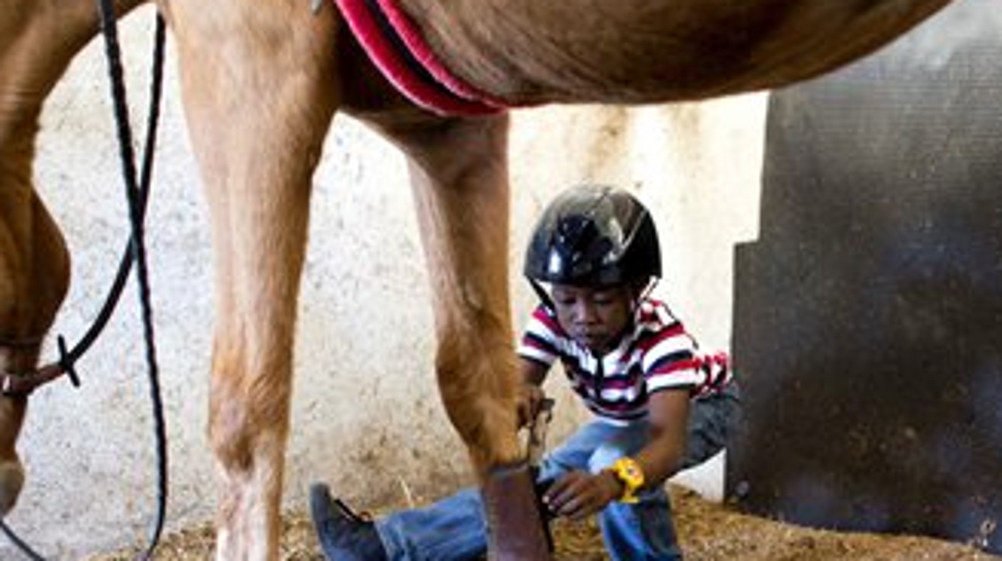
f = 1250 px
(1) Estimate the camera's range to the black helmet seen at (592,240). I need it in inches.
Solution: 80.7 inches.
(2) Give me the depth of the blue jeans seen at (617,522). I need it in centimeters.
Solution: 222.6 centimeters.
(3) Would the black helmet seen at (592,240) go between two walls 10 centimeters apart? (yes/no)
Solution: No.
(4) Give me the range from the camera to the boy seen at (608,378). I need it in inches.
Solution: 86.9 inches.
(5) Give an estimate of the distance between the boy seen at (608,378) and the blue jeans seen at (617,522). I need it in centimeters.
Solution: 25.7 centimeters.
